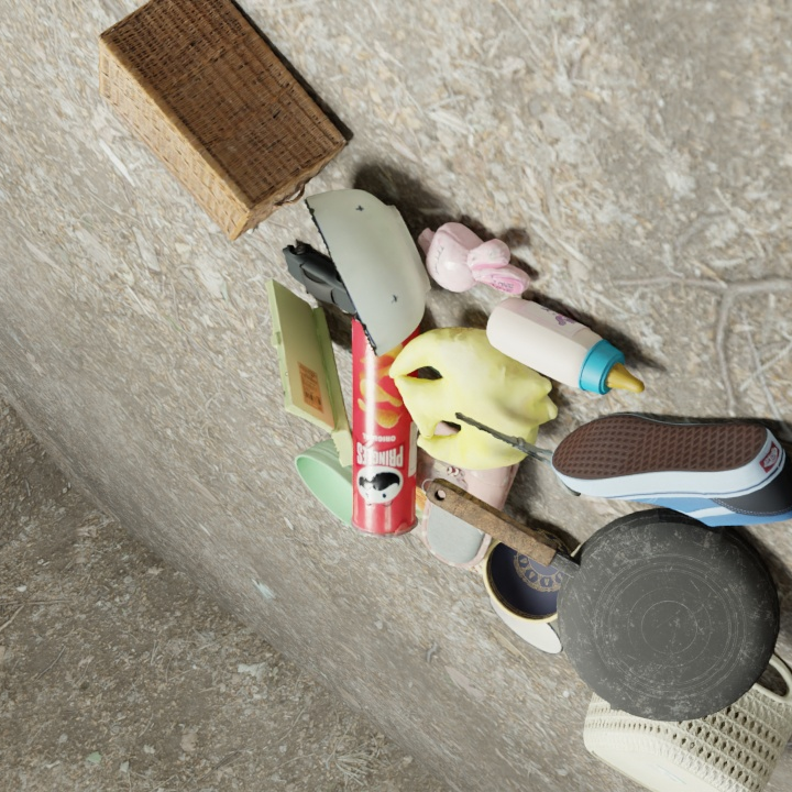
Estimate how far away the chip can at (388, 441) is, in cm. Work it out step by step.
Edges: (360, 321), (360, 530)
Physical span across the line of sight ≈ 21.6 cm
Span in the image = 530 - 321 = 209 px
Focal length ≈ 1010 px
Distance from the camera = focal length × physical span / span in the image = 1010 × 21.6 / 209 = 104.4 cm
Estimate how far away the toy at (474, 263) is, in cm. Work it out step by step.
Edges: (426, 269), (528, 275)
Physical span across the line of sight ≈ 8.6 cm
Span in the image = √((528 - 426)² + (275 - 269)²) = 102 px
Distance from the camera = focal length × physical span / span in the image = 1010 × 8.6 / 102 = 85.2 cm
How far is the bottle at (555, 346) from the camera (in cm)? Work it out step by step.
Edges: (491, 313), (643, 389)
Physical span across the line of sight ≈ 14.2 cm
Span in the image = √((643 - 491)² + (389 - 313)²) = 170 px
Distance from the camera = focal length × physical span / span in the image = 1010 × 14.2 / 170 = 84.4 cm
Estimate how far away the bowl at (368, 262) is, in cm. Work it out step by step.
Edges: (323, 192), (397, 346)
Physical span across the line of sight ≈ 15.2 cm
Span in the image = √((397 - 323)² + (346 - 192)²) = 171 px
Distance from the camera = focal length × physical span / span in the image = 1010 × 15.2 / 171 = 89.8 cm
